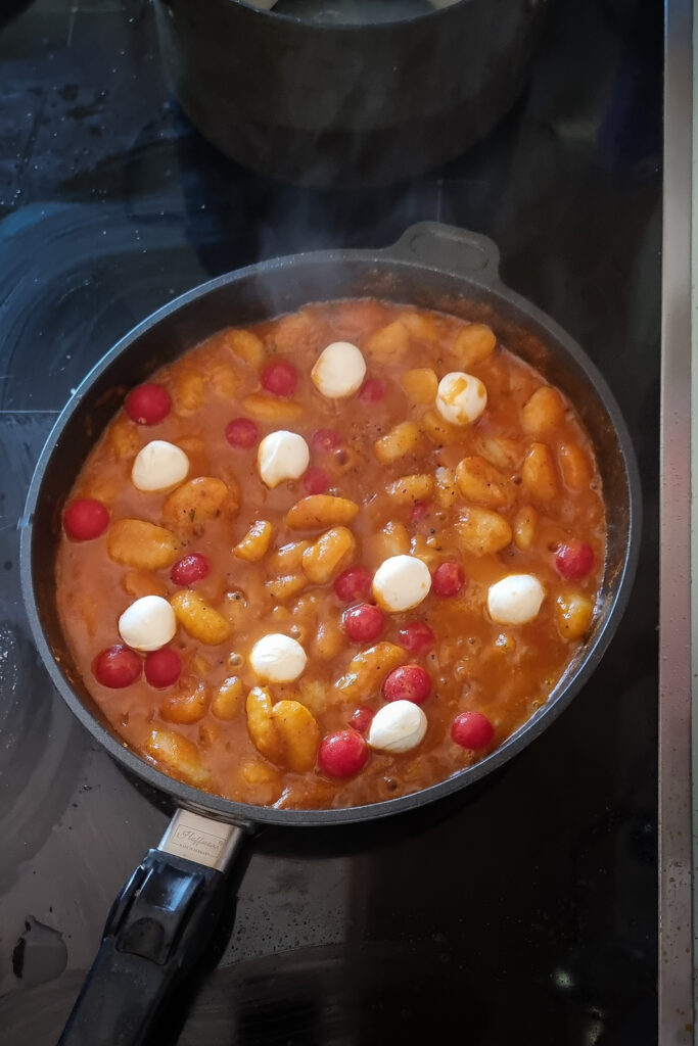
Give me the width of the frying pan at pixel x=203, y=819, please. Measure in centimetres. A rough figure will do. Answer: The frying pan at pixel x=203, y=819 has a width of 26 centimetres.
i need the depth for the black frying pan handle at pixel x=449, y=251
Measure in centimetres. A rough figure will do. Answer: The range from the camera to the black frying pan handle at pixel x=449, y=251 is 69 centimetres.
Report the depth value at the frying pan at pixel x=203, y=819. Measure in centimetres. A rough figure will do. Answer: From the viewpoint of this photo, the frying pan at pixel x=203, y=819 is 61 centimetres away.
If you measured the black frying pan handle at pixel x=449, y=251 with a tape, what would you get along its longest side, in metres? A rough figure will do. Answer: In the real world, the longest dimension of the black frying pan handle at pixel x=449, y=251 is about 0.05 metres.
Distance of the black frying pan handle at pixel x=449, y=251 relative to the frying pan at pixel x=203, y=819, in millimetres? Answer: The real-world distance between the frying pan at pixel x=203, y=819 and the black frying pan handle at pixel x=449, y=251 is approximately 288 millimetres.
